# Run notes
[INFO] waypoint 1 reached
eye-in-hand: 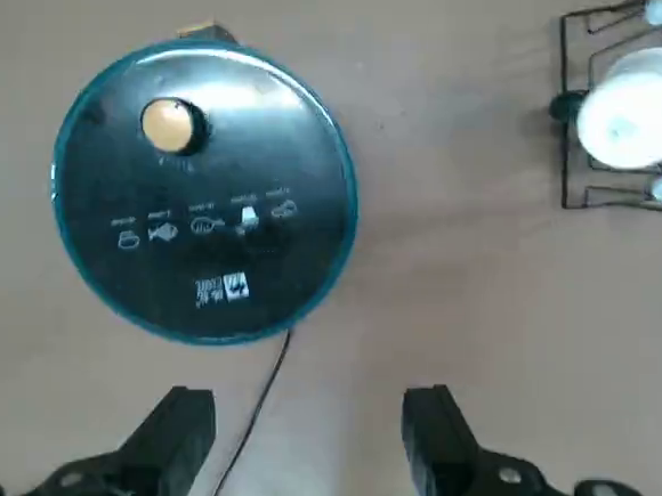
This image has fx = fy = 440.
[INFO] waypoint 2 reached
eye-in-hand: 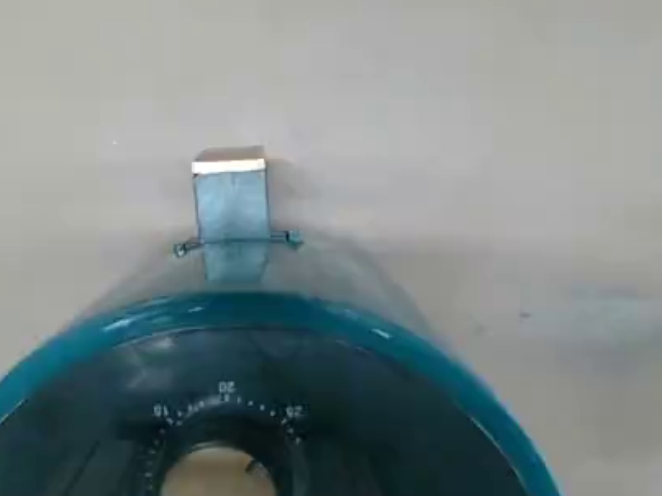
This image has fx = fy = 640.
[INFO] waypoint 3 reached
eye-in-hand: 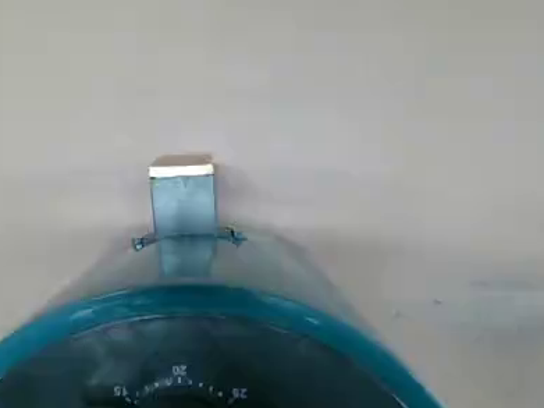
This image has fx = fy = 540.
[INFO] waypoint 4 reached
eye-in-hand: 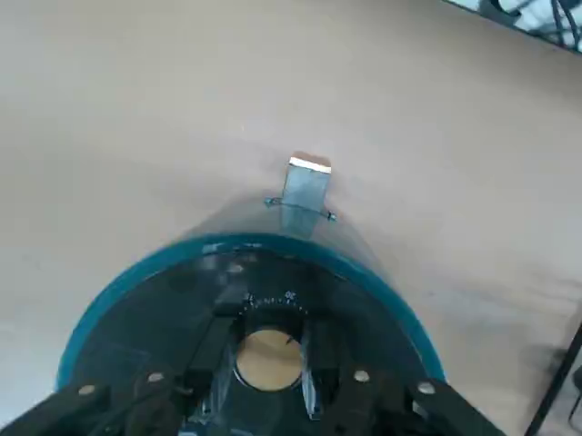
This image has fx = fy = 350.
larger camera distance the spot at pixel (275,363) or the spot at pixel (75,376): The spot at pixel (75,376).
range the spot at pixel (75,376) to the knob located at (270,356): 108mm.
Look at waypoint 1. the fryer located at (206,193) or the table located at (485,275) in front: The fryer.
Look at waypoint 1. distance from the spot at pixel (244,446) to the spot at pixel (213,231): 457mm.
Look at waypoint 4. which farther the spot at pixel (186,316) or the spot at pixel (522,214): The spot at pixel (522,214).
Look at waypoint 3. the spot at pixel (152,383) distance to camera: 164mm.
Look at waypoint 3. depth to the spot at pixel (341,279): 435mm.
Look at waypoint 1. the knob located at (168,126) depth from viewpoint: 271mm.
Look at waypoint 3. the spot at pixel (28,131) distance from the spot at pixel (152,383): 313mm.
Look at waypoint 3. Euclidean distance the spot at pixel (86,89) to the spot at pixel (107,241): 119mm.
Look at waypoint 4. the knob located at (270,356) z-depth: 155mm.
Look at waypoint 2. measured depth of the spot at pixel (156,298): 179mm.
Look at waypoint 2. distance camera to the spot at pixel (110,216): 427mm.
